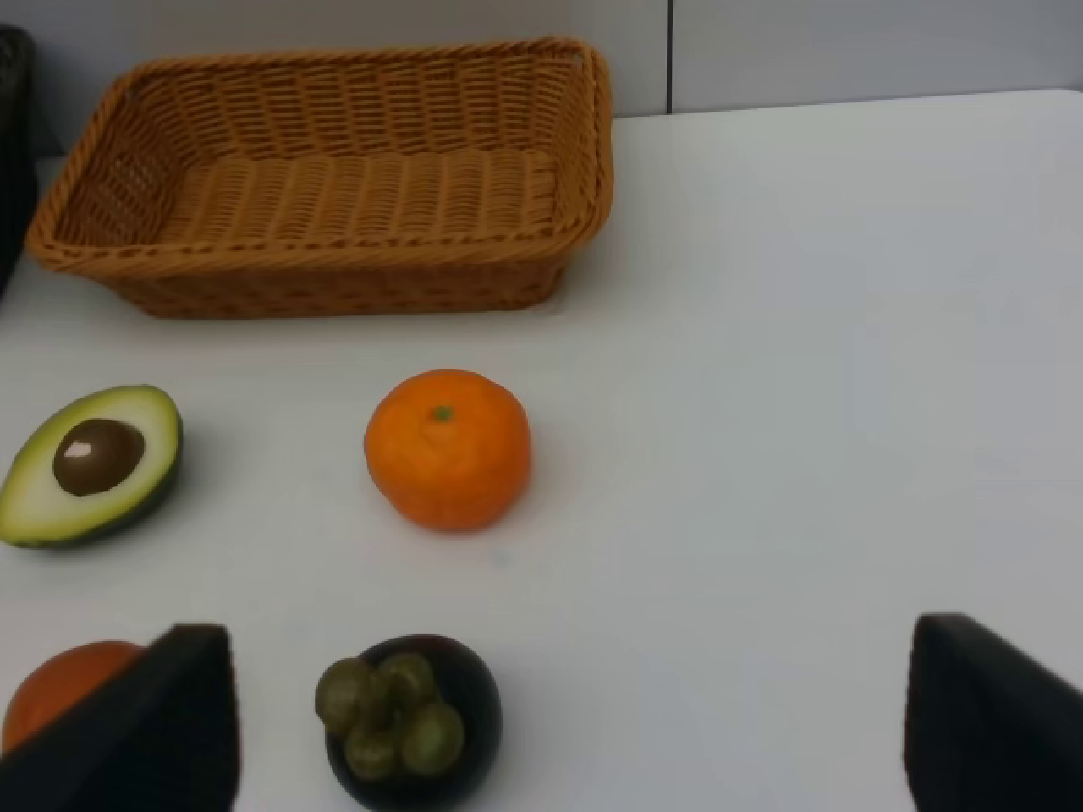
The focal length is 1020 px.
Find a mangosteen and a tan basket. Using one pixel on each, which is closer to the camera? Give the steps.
Mangosteen: at (410, 719), depth ≈ 34.5 cm
Tan basket: at (330, 188), depth ≈ 65.4 cm
Compare the depths: 34.5 < 65.4
Answer: mangosteen
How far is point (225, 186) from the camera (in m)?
0.67
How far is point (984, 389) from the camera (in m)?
0.48
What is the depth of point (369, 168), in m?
0.66
